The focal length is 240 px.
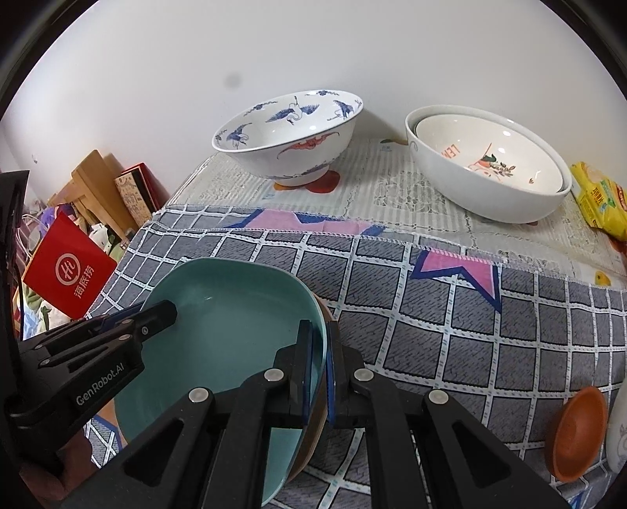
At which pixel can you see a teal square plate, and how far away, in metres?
[223,340], 0.146 metres

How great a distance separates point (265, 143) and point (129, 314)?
0.922 ft

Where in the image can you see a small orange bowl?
(576, 435)

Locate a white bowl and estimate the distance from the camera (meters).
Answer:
(486, 165), 0.229 meters

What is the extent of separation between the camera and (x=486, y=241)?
0.17 metres

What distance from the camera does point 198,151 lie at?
0.43m

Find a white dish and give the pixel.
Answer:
(618, 435)

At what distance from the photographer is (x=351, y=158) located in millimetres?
299

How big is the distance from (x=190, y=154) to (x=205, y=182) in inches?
7.60

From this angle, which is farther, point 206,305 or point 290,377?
point 206,305

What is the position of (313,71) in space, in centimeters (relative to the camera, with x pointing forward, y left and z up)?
(26.1, 0.7, 27.9)

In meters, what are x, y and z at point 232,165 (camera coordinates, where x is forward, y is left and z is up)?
(0.350, 0.139, 0.163)

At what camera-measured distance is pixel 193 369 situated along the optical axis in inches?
5.68

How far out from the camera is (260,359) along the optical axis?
0.14 meters

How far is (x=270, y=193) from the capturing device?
0.924 feet

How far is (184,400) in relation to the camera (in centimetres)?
6.0

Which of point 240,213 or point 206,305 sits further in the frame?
point 240,213

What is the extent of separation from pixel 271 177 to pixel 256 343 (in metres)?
0.18

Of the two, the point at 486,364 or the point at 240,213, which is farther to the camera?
the point at 240,213

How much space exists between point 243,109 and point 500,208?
1.312 feet

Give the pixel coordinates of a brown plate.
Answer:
(321, 398)

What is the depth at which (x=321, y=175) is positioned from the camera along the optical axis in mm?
280

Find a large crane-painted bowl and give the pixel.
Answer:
(290, 137)
